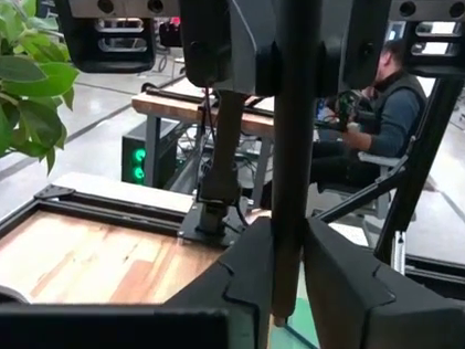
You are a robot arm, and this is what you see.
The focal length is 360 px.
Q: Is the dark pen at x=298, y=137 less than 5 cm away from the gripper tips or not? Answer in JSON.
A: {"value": true}
